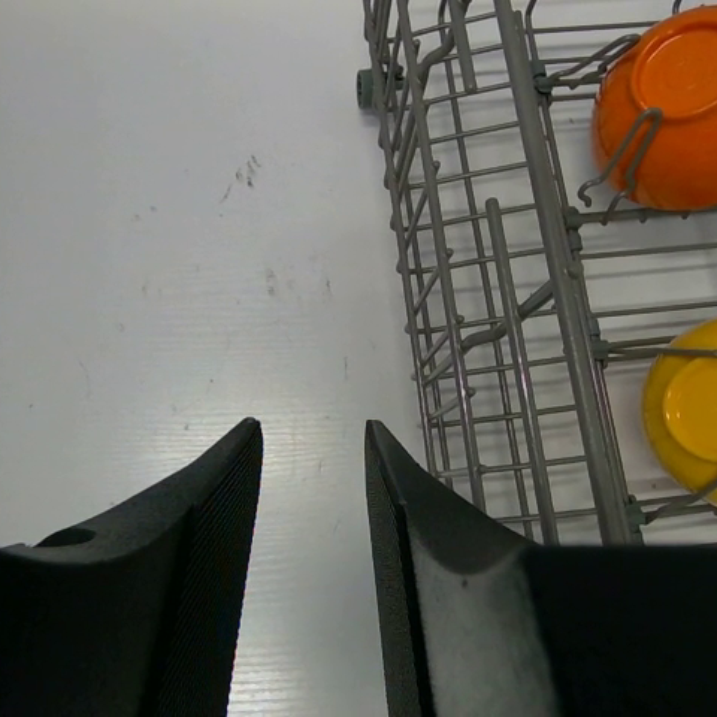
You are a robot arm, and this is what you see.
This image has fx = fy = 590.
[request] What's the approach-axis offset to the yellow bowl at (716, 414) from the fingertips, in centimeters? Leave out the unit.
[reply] 8.0
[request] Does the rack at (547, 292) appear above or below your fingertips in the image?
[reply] above
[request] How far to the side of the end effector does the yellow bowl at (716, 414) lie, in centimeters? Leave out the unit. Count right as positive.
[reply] +19.0
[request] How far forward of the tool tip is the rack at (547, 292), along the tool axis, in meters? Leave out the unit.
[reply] 0.040
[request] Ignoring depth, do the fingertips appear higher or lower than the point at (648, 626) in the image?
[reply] higher
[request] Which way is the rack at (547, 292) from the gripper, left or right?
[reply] right
